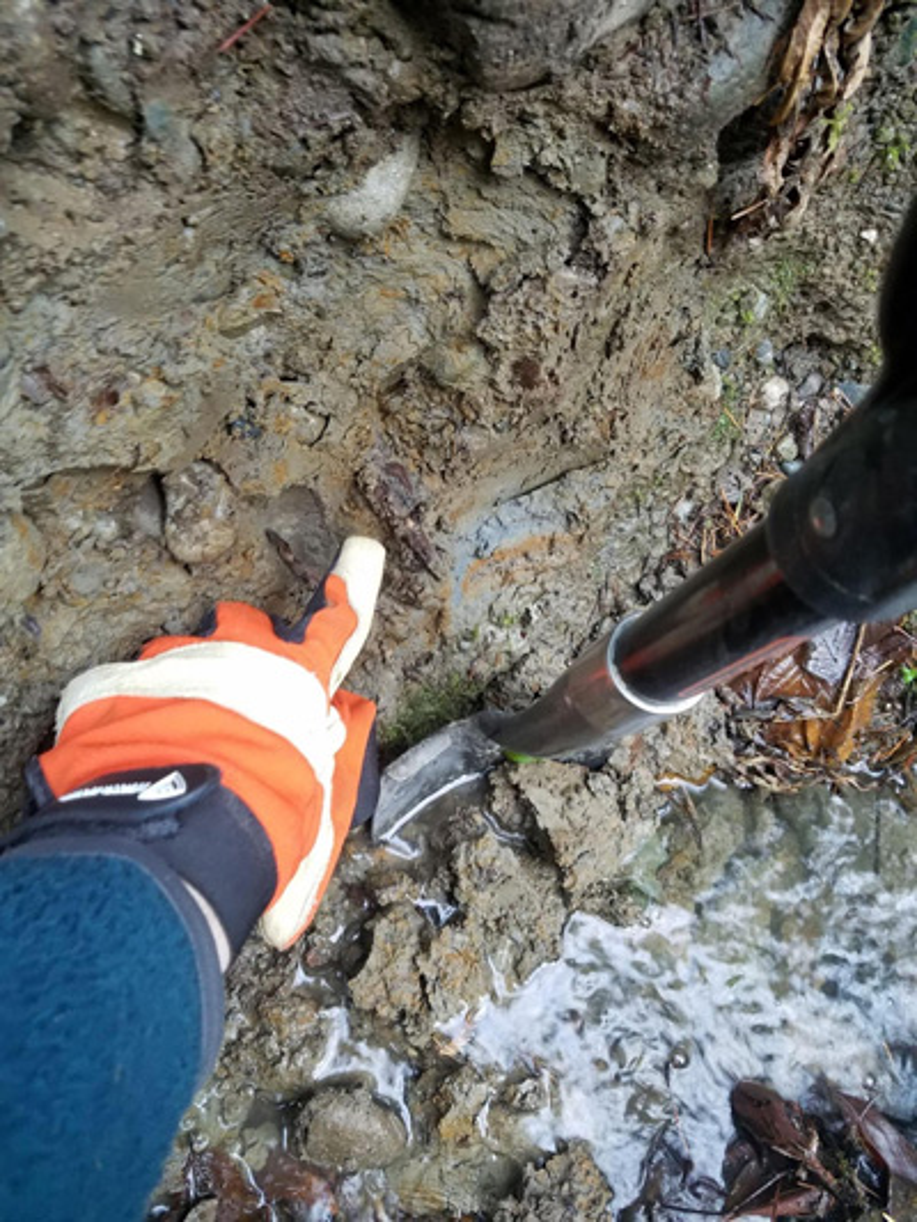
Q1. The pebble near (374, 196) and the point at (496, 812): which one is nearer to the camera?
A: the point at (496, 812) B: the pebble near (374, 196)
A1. B

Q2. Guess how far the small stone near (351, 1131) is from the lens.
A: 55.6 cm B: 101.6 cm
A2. A

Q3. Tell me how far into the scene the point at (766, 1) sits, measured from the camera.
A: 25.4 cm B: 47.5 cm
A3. B

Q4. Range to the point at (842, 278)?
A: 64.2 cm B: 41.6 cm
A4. A

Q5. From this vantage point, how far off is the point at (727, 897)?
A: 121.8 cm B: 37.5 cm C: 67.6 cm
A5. C

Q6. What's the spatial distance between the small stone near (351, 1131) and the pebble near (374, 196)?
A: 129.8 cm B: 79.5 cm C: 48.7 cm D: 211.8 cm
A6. C

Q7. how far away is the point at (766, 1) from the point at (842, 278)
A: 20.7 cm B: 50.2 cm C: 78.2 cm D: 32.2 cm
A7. A

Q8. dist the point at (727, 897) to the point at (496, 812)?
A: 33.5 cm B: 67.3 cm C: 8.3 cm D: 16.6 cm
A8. D

